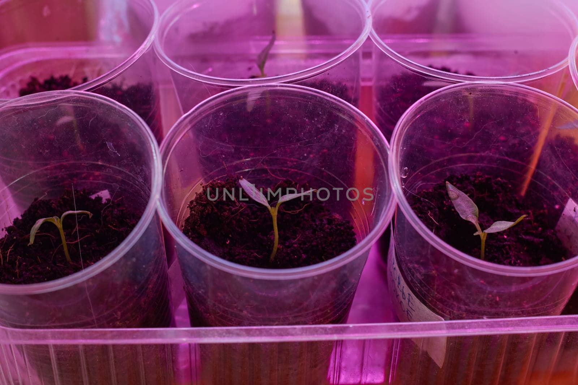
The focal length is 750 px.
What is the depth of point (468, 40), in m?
0.361
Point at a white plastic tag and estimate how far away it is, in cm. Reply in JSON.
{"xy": [414, 309], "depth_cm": 25.6}
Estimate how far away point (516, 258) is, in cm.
26.6
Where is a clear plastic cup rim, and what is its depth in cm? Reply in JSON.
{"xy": [261, 271], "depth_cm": 22.4}
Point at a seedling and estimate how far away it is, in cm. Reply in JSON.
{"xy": [271, 210], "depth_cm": 25.6}
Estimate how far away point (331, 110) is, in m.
0.274
